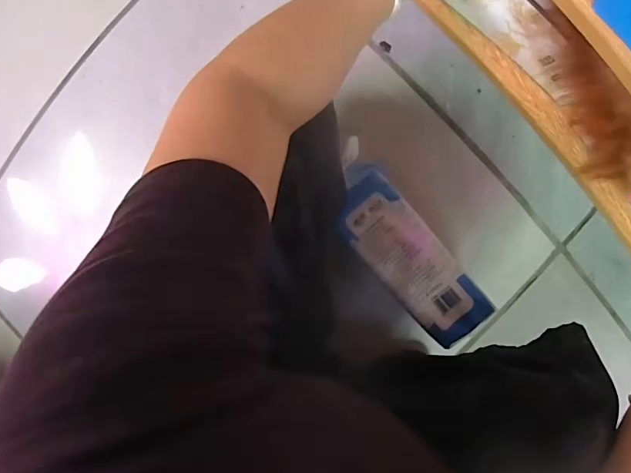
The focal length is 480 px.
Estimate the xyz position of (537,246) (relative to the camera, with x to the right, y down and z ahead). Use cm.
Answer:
(36.7, 1.6, 72.7)

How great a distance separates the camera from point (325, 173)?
41.1 cm

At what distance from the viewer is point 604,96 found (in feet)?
1.243

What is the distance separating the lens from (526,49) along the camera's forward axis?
1.678 ft

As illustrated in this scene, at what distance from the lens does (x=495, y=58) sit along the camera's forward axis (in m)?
0.568

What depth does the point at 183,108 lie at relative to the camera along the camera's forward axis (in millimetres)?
255

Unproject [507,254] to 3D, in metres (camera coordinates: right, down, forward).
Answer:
(0.310, 0.029, 0.727)

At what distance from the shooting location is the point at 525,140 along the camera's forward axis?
0.705 m

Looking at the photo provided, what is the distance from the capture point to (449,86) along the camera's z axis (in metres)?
0.694

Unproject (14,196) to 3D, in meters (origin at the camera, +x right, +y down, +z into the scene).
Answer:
(-0.534, -0.070, 0.716)

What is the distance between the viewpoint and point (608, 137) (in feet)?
1.268

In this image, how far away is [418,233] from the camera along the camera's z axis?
0.583m
